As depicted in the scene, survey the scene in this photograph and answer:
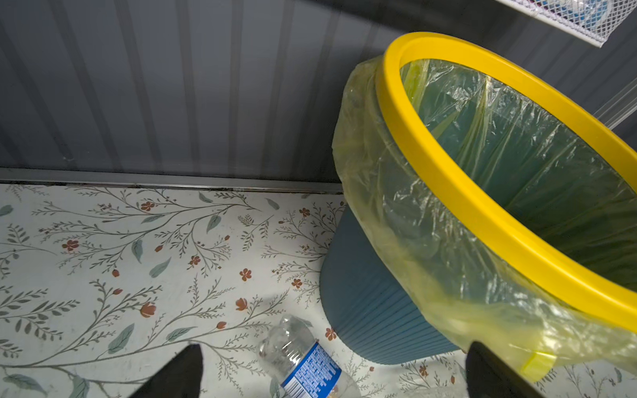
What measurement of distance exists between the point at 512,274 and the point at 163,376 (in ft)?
0.47

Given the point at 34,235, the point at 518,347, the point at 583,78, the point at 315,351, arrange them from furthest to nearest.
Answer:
the point at 583,78
the point at 34,235
the point at 315,351
the point at 518,347

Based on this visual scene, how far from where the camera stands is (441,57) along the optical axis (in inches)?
10.68

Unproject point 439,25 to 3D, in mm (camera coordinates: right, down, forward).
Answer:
(168, -223, 364)

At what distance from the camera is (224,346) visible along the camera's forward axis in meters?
0.32

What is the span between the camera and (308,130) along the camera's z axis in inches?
18.08

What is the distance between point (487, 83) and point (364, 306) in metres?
0.27

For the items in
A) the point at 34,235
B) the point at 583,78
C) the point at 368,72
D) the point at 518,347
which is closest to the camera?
the point at 518,347

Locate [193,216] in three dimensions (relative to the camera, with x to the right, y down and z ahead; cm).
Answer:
(-18.7, 2.6, 41.4)

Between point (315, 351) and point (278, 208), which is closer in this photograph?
point (315, 351)

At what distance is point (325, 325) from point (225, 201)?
0.24 metres

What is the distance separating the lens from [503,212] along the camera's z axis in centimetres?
12.3

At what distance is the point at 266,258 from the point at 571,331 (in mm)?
351

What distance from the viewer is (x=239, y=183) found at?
0.48 m

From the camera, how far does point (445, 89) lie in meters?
0.30

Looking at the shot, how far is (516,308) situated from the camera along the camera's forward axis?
119mm

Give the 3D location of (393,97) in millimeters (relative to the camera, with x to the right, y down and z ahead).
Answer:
(46, -58, 162)

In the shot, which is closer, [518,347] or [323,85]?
[518,347]

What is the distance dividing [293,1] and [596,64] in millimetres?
555

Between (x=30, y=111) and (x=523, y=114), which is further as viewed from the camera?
(x=30, y=111)

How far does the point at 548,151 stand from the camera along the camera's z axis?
28.8cm

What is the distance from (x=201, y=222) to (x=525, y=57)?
575 mm

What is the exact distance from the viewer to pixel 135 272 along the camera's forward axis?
1.138ft
